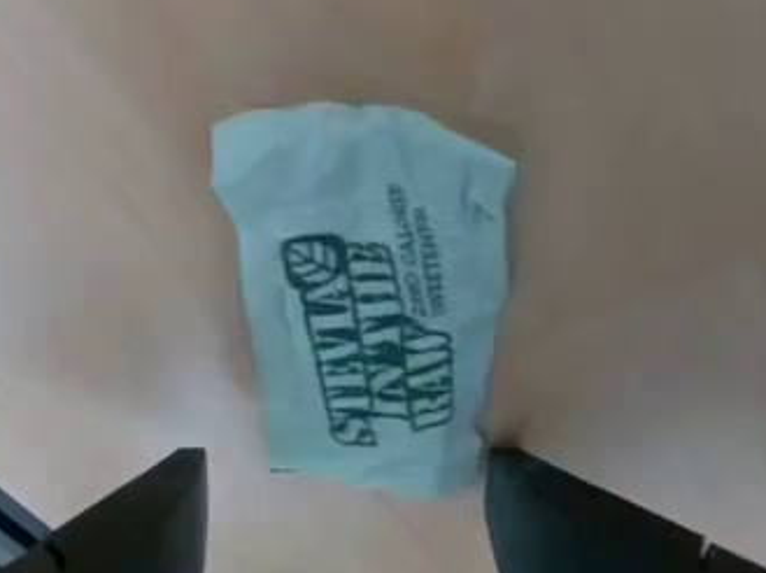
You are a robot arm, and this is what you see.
Side to side, the width of the stevia packet located at x=373, y=331 is about 3.0 centimeters.
Measured from the camera, the stevia packet located at x=373, y=331 is 8.8 centimeters away.
